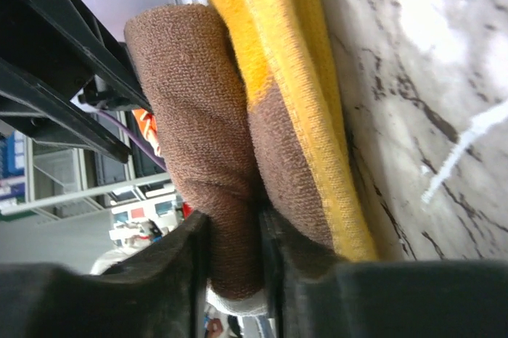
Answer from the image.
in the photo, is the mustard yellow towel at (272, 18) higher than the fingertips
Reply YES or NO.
YES.
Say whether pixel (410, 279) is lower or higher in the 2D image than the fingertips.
Pixel (410, 279) is lower in the 2D image.
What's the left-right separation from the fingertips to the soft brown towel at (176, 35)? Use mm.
The horizontal offset in the image from the tool tip to the soft brown towel at (176, 35) is 20 mm left.
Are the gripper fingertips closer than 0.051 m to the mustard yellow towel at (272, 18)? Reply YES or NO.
NO
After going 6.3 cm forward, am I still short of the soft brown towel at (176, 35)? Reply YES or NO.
NO
